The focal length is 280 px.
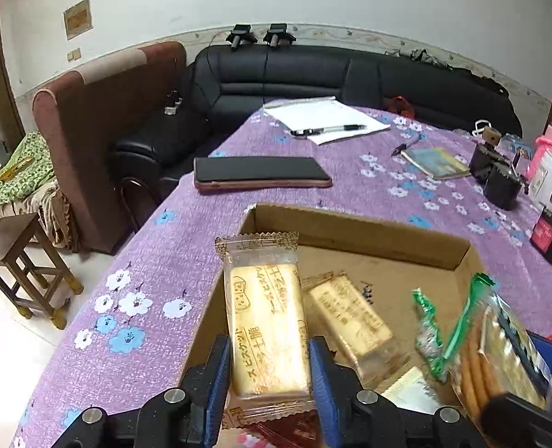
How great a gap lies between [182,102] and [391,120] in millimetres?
1205

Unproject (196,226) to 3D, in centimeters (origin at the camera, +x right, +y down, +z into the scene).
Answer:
(-7.7, 0.1, 26.3)

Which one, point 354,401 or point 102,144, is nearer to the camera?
point 354,401

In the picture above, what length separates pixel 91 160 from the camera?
996mm

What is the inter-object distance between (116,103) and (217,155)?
1017mm

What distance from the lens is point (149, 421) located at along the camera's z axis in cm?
5.6

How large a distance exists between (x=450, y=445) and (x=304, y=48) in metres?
1.57

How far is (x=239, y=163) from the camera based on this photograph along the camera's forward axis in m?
0.34

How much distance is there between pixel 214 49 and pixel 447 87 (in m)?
1.23

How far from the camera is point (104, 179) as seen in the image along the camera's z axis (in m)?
1.10

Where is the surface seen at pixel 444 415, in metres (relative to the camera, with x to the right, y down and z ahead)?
(0.050, 0.053, 0.056)

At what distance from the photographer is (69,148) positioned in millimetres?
866

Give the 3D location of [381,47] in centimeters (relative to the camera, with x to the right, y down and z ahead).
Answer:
(58.2, -101.2, 125.8)

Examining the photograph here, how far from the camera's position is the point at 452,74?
1119 mm

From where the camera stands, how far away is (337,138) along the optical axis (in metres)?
0.45

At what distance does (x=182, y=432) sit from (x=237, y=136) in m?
0.45

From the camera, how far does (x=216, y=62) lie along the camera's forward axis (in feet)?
4.23

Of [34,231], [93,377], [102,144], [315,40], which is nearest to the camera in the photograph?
[93,377]

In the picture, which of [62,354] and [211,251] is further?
[211,251]

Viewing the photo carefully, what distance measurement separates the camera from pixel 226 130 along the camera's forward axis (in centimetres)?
138.3

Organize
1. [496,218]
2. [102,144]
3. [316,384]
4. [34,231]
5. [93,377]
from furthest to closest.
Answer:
[102,144], [34,231], [496,218], [93,377], [316,384]

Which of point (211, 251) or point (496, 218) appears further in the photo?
point (496, 218)

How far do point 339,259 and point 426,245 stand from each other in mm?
81
